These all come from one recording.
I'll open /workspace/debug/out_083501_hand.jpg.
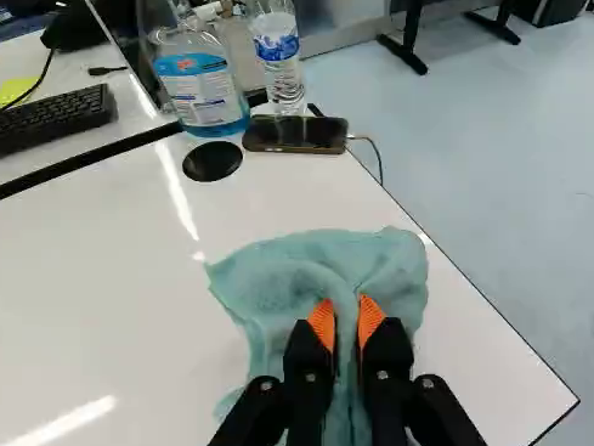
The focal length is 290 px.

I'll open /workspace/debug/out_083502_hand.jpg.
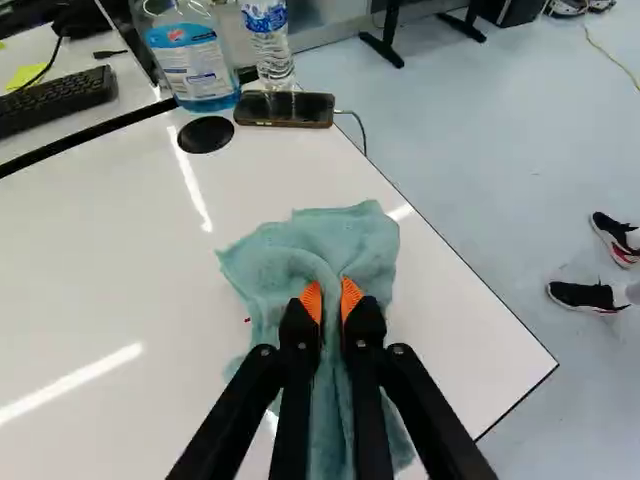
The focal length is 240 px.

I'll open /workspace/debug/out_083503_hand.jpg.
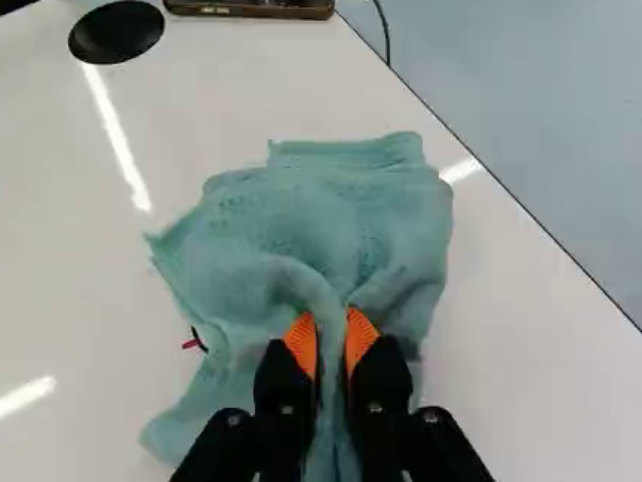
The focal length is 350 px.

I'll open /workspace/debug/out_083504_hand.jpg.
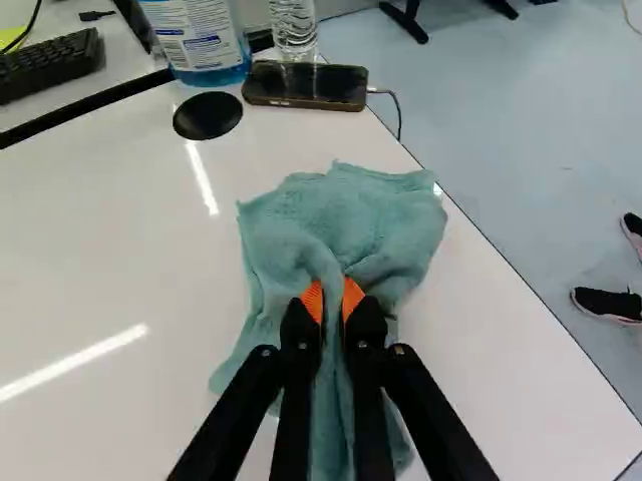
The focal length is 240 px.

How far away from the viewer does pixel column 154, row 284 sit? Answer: ~0.2 meters
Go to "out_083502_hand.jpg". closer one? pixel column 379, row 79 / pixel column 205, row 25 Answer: Pixel column 205, row 25
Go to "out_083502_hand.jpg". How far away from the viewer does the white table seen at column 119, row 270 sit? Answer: ~0.3 meters
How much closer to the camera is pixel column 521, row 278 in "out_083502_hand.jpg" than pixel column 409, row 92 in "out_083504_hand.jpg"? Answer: 0.4 meters
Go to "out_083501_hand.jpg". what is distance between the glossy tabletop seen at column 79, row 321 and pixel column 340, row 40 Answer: ~2.5 meters
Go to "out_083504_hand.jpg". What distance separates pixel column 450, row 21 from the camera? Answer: ~1.8 meters
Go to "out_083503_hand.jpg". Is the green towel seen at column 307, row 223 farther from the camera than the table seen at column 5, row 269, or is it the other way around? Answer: The table
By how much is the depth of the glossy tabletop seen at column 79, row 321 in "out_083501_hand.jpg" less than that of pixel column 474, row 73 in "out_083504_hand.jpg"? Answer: 1.2 meters
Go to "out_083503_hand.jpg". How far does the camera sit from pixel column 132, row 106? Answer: ~0.3 meters
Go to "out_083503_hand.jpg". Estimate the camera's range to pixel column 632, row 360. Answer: ~0.2 meters
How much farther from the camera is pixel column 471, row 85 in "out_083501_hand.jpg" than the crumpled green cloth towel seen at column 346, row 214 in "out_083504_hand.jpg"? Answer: 1.8 meters
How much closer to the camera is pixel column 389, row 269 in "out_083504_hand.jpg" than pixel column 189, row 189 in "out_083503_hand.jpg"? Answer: 0.1 meters
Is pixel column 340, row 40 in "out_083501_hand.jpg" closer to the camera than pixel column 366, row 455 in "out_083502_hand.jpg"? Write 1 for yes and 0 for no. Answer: 0
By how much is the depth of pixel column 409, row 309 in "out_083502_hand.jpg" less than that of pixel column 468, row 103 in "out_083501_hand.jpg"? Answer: 1.6 meters
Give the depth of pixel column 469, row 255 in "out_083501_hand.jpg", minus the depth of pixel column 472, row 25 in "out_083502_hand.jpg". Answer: -0.9 meters
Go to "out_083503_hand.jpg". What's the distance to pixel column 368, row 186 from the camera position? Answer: ~0.2 meters
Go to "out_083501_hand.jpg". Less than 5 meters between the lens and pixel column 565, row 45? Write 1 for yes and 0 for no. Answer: 1
